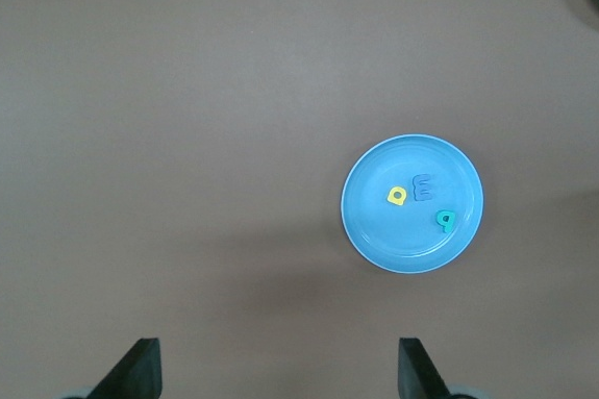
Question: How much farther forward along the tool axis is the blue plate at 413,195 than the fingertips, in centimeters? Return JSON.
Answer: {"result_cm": 41.5}

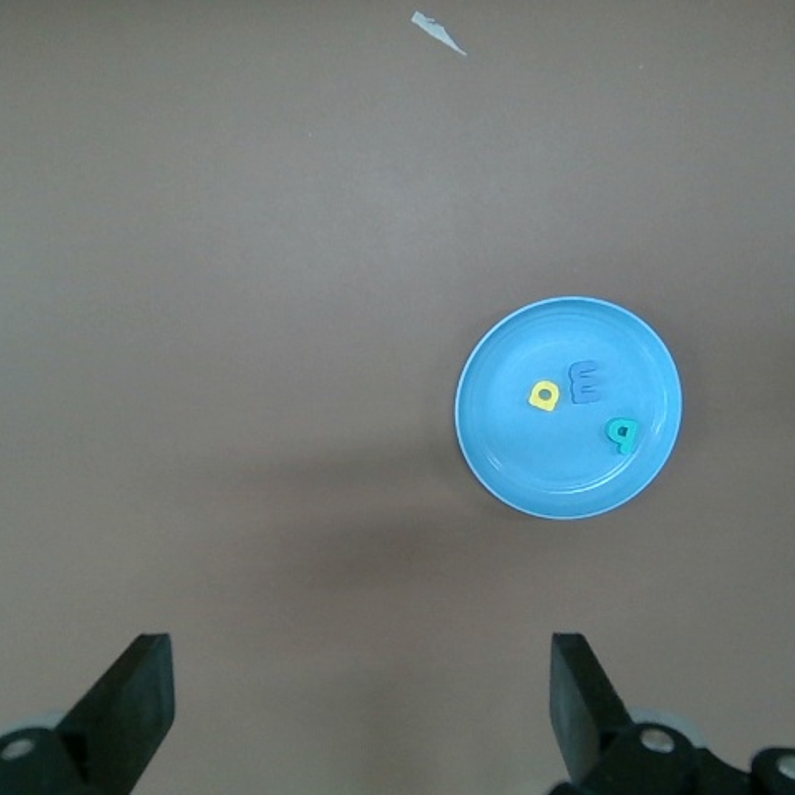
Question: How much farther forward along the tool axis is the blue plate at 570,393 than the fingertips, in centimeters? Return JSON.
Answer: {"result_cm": 41.3}

